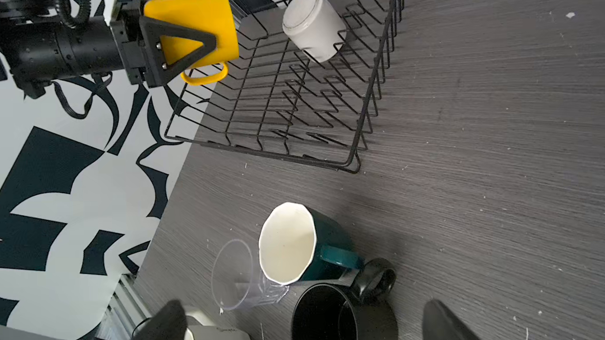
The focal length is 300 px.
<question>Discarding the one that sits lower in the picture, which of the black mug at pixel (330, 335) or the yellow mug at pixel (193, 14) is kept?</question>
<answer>the yellow mug</answer>
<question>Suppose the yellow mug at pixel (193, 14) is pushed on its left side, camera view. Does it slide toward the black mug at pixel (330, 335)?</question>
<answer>yes</answer>
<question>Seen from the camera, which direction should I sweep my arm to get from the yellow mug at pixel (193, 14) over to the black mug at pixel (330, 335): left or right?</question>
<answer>right</answer>
